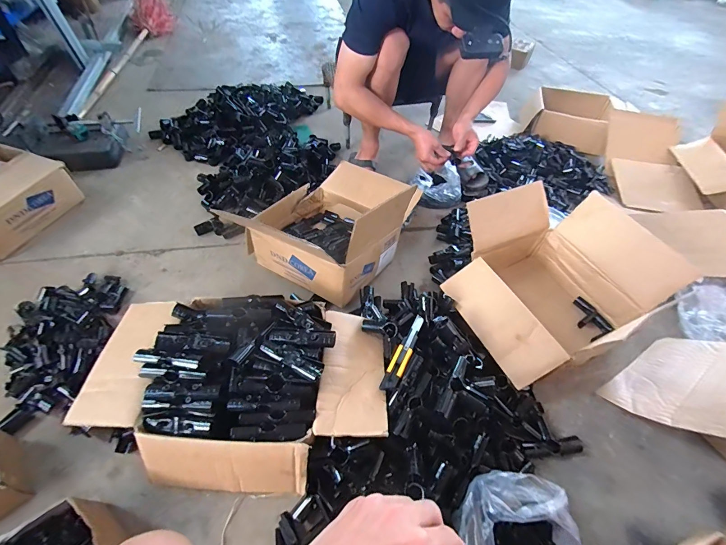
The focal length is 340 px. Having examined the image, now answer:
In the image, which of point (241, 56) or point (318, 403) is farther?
point (241, 56)

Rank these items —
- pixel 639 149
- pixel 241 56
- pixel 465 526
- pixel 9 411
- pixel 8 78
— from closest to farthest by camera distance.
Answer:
pixel 465 526, pixel 9 411, pixel 639 149, pixel 8 78, pixel 241 56

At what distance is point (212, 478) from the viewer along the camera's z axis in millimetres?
646

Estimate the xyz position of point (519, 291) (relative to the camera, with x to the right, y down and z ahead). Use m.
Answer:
(0.484, 0.058, 1.061)

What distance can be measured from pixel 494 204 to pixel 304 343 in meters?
0.61

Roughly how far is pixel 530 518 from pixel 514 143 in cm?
138.4

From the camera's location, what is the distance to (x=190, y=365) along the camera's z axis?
24.97 inches

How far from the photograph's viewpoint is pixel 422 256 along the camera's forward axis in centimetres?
110.6

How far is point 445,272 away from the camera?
103.8 cm

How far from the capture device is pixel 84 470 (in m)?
0.68

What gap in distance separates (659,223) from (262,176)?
132.9 centimetres

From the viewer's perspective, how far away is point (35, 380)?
2.521ft

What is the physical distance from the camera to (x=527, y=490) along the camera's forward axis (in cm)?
60.3

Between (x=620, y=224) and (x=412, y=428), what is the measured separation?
76.7 centimetres

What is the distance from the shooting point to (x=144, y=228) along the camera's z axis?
1136 mm

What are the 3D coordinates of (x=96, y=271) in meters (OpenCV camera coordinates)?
(-0.761, -0.003, 0.981)

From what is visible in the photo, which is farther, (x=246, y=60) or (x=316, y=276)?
(x=246, y=60)

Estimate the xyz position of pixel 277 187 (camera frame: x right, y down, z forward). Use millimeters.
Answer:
(-282, -279, 1136)

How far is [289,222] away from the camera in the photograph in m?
1.07

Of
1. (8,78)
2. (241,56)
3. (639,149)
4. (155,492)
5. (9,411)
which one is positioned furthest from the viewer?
(241,56)

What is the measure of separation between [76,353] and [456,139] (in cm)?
121.2

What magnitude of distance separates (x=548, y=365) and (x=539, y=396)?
13.6cm

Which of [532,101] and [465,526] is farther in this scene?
[532,101]
